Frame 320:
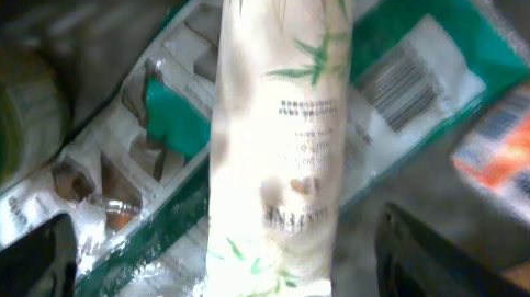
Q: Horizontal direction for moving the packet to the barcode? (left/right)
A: Left
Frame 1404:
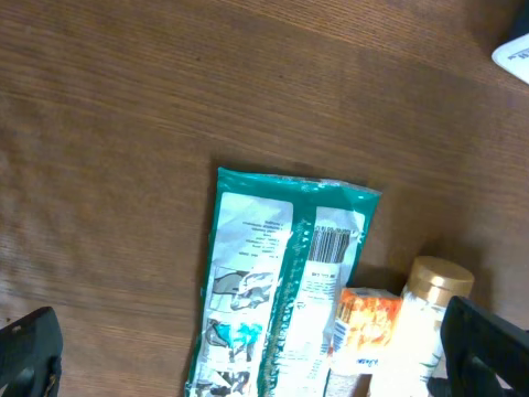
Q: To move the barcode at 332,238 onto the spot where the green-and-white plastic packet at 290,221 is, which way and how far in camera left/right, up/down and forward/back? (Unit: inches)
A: Left: 1.5 inches, up: 0.6 inches, back: 0.4 inches
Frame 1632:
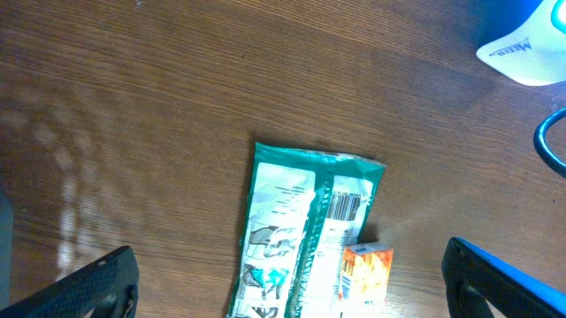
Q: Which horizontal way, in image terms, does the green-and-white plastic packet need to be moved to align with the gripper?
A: Left
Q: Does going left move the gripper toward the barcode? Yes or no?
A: No
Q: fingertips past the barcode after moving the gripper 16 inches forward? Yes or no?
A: Yes
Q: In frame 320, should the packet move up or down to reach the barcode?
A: Up
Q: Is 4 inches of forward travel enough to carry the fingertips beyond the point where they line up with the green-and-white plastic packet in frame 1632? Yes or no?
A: No
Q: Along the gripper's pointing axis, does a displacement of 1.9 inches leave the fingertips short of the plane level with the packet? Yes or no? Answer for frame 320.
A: Yes
